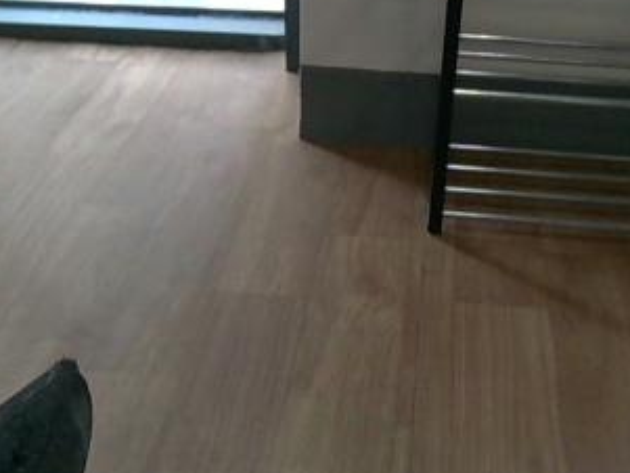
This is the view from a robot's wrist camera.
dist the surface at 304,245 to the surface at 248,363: 8.5 in
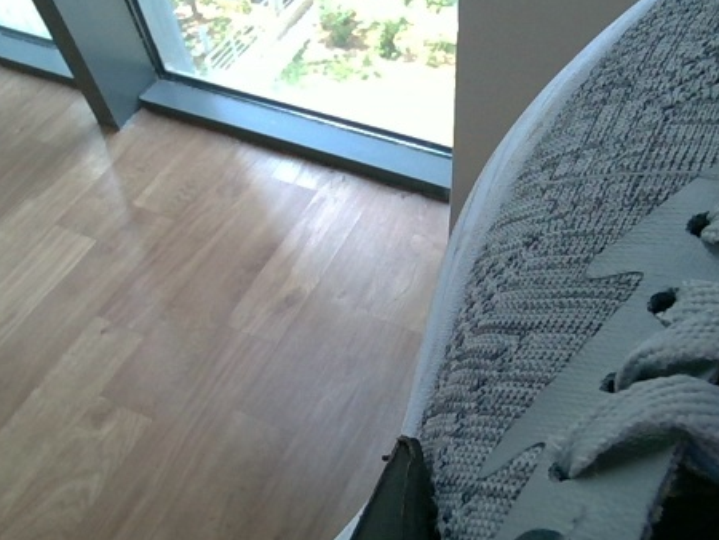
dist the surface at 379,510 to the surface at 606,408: 1.2 in
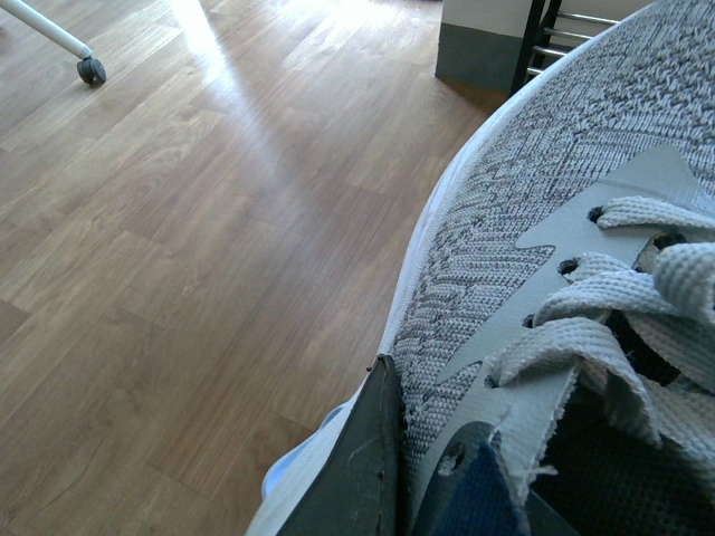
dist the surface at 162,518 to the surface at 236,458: 4.1 in
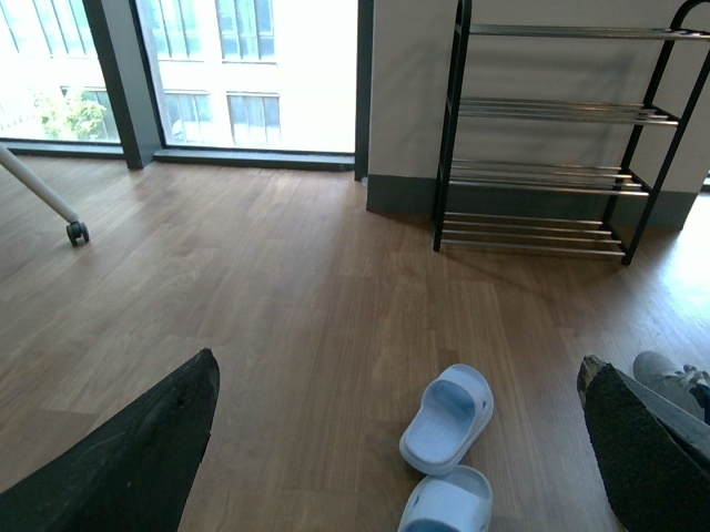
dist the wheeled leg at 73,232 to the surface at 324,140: 43.3 in
